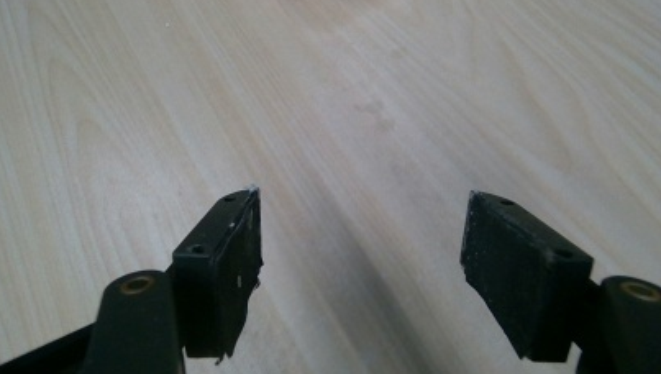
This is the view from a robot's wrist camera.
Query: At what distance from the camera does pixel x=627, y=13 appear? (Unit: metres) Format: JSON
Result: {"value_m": 0.165}
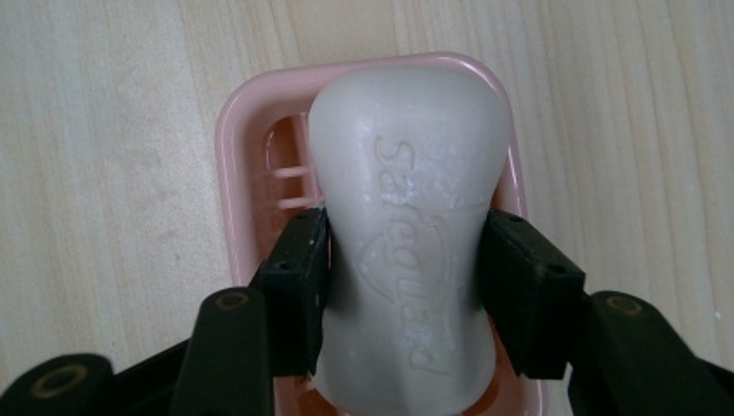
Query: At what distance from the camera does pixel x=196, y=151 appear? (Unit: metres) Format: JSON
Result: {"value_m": 0.132}
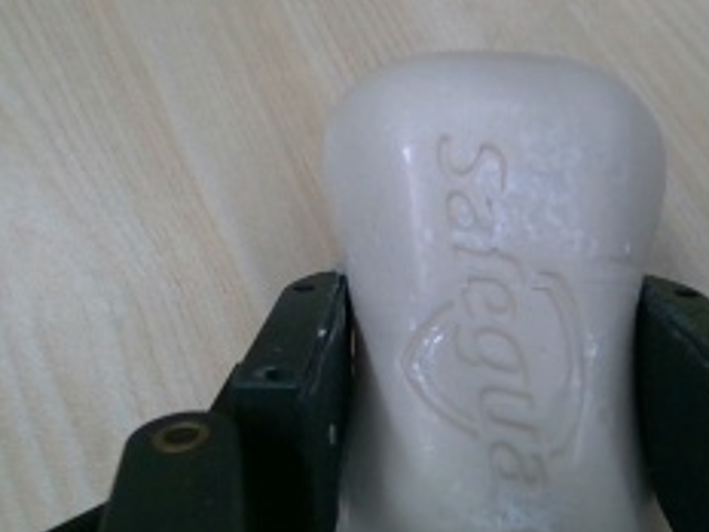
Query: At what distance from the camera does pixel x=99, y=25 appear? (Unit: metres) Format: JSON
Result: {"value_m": 0.152}
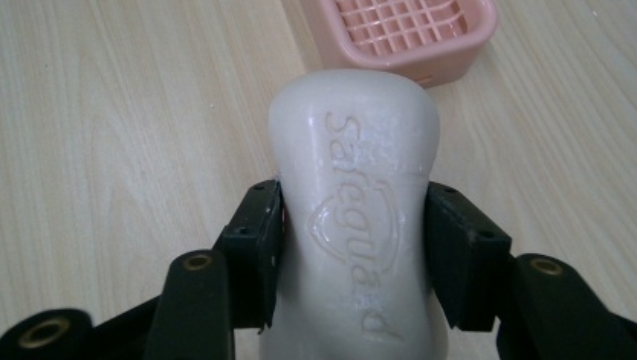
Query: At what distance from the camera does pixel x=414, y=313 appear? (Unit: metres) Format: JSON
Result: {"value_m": 0.081}
